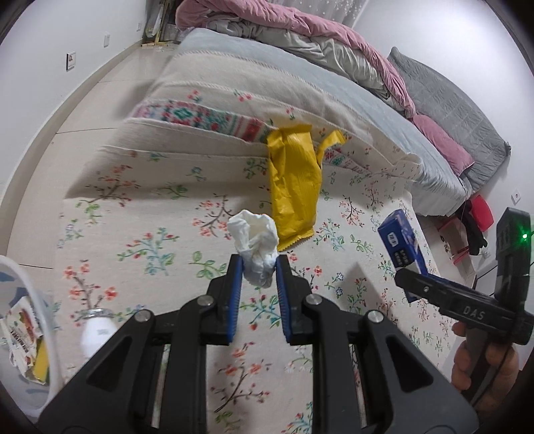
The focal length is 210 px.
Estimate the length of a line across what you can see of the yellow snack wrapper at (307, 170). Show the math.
Physical span ≈ 12.3 cm
Edge pixels: (304, 124), (312, 235)
Span in the image = √((312 − 304)² + (235 − 124)²) = 111 px
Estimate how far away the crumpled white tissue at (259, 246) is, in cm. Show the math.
Physical span ≈ 2.4 cm
Edge pixels: (239, 254), (278, 240)
Span in the image = √((278 − 239)² + (254 − 240)²) = 41 px
Depth = focal length × physical span ÷ span in the image = 210 × 2.4 ÷ 41 = 12.3 cm
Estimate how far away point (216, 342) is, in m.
0.062
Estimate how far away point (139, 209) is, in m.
0.172
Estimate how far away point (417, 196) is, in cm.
49.8
